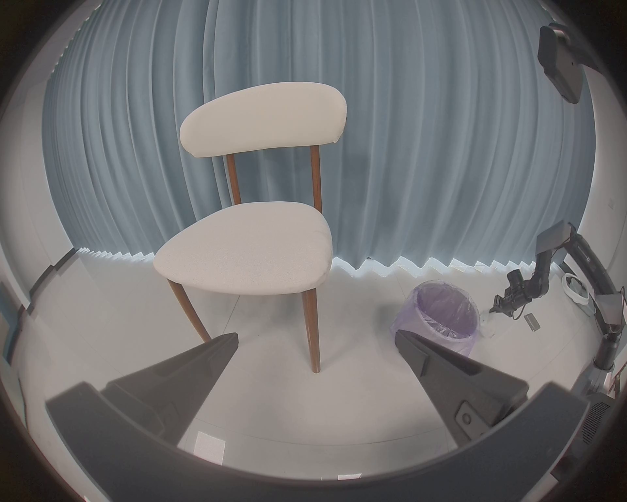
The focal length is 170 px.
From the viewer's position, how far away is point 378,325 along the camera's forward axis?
63.3 cm

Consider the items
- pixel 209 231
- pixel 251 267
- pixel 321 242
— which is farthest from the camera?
pixel 209 231

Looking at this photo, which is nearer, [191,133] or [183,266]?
[183,266]

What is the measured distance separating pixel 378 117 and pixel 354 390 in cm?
92.7

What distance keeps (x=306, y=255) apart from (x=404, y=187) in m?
0.577

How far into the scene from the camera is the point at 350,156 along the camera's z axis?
0.627 m

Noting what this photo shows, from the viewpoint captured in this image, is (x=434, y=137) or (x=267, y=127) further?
(x=434, y=137)

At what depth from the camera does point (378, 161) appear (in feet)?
1.973

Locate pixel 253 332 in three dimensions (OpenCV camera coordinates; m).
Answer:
(-0.239, 0.322, 0.613)

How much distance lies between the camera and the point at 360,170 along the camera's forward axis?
61.7 cm

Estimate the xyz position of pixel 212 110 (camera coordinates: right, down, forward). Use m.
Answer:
(-0.279, -0.388, 0.336)

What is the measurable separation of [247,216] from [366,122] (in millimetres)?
530

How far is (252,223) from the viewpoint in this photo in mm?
400

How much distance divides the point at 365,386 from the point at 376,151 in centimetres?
82.2

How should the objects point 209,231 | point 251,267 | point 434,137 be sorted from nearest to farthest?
point 251,267
point 209,231
point 434,137

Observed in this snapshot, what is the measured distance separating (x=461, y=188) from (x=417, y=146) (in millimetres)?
388

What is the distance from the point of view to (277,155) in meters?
0.606

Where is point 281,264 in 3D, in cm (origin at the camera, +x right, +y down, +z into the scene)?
(-5.4, 2.2, 27.7)

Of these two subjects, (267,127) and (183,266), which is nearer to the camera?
(183,266)

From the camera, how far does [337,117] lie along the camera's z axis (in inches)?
13.19

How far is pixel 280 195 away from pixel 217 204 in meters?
0.338

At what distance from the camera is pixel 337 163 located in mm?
653

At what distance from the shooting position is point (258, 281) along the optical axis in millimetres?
250
